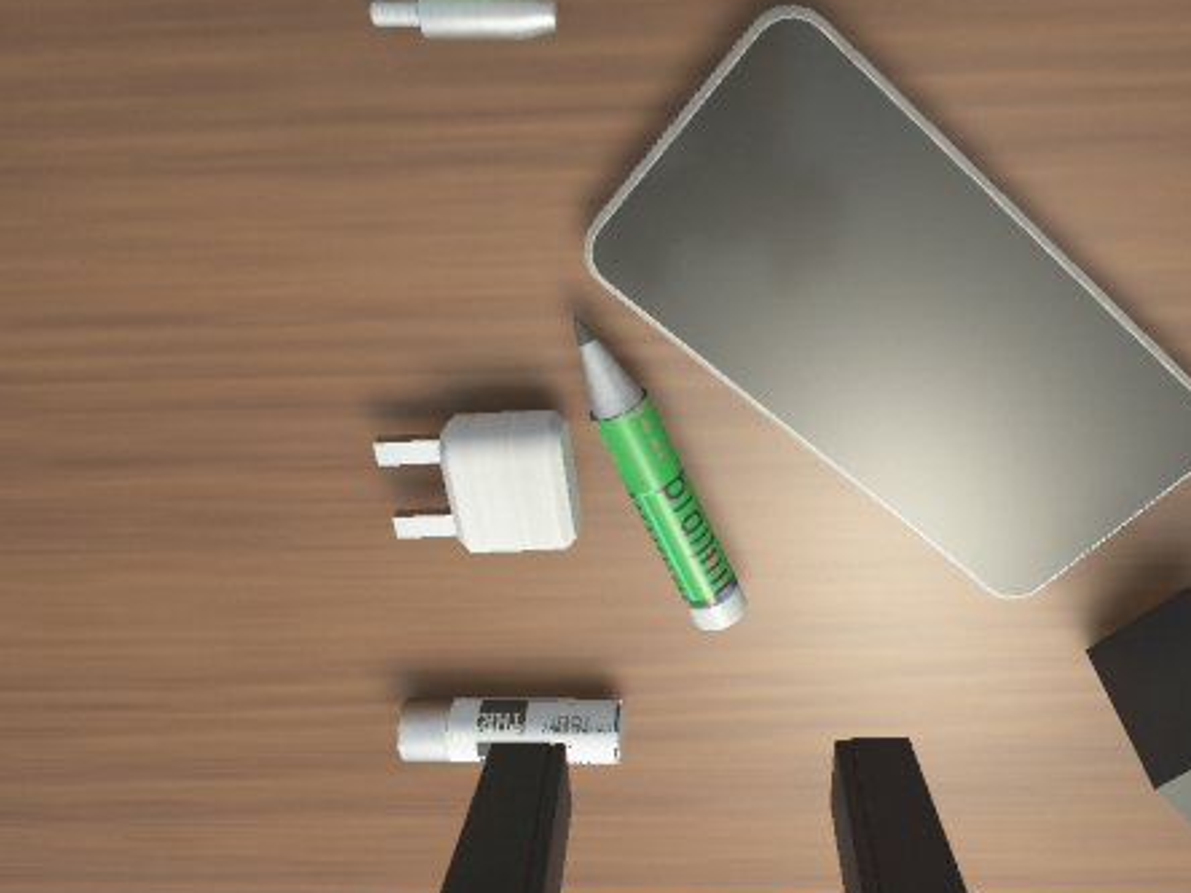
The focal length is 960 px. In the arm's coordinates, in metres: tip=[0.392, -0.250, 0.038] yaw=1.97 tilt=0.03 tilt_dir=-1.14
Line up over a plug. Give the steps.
Plug: at (494, 481)
Spot straight below the gripper: (711, 408)
Error right in the image ≈ -0.054 m
Error up in the image ≈ -0.011 m
Image right, in the arm's axes = (cos(yaw), sin(yaw)) = (cos(1.97), sin(1.97)) = (-0.389, 0.921)
Image up, in the arm's axes = (-sin(yaw), cos(yaw)) = (-0.921, -0.389)
Move = error right × image right + error up × image up = -0.054 × (-0.389, 0.921) + (-0.011) × (-0.921, -0.389) = (0.031, -0.045) m
Goal = tip + move = (0.392, -0.250) + (0.031, -0.045) = (0.423, -0.295) m
Distance to move = √(0.031² + (-0.045)²) = 0.055 m
Lined up to begin with (within 0.02 m)? 0.055 ≥ 0.02, so no
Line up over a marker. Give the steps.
Marker: at (658, 486)
Spot straight below the gripper: (711, 408)
Error right in the image ≈ -0.013 m
Error up in the image ≈ -0.014 m
Image right, in the arm's axes = (cos(yaw), sin(yaw)) = (cos(1.97), sin(1.97)) = (-0.389, 0.921)
Image up, in the arm's axes = (-sin(yaw), cos(yaw)) = (-0.921, -0.389)
Move = error right × image right + error up × image up = -0.013 × (-0.389, 0.921) + (-0.014) × (-0.921, -0.389) = (0.018, -0.007) m
Goal = tip + move = (0.392, -0.250) + (0.018, -0.007) = (0.410, -0.257) m
Distance to move = √(0.018² + (-0.007)²) = 0.019 m
Lined up to begin with (within 0.02 m)? 0.019 < 0.02, so yes
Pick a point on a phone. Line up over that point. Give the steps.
Phone: at (897, 312)
Spot straight below the gripper: (711, 408)
Error right in the image ≈ 0.043 m
Error up in the image ≈ 0.028 m
Image right, in the arm's axes = (cos(yaw), sin(yaw)) = (cos(1.97), sin(1.97)) = (-0.389, 0.921)
Image up, in the arm's axes = (-sin(yaw), cos(yaw)) = (-0.921, -0.389)
Move = error right × image right + error up × image up = 0.043 × (-0.389, 0.921) + 0.028 × (-0.921, -0.389) = (-0.043, 0.029) m
Goal = tip + move = (0.392, -0.250) + (-0.043, 0.029) = (0.349, -0.221) m
Distance to move = √((-0.043)² + 0.029²) = 0.052 m
Lined up to begin with (within 0.02 m)? 0.052 ≥ 0.02, so no
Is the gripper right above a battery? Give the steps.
Battery: at (508, 720)
Spot straight below the gripper: (711, 408)
Error right in the image ≈ -0.060 m
Error up in the image ≈ -0.094 m
Image right, in the arm's axes = (cos(yaw), sin(yaw)) = (cos(1.97), sin(1.97)) = (-0.389, 0.921)
Image up, in the arm's axes = (-sin(yaw), cos(yaw)) = (-0.921, -0.389)
Move = error right × image right + error up × image up = -0.060 × (-0.389, 0.921) + (-0.094) × (-0.921, -0.389) = (0.110, -0.019) m
Goal = tip + move = (0.392, -0.250) + (0.110, -0.019) = (0.502, -0.269) m
Distance to move = √(0.110² + (-0.019)²) = 0.112 m
Lined up (within 0.02 m)? 0.112 ≥ 0.02, so no
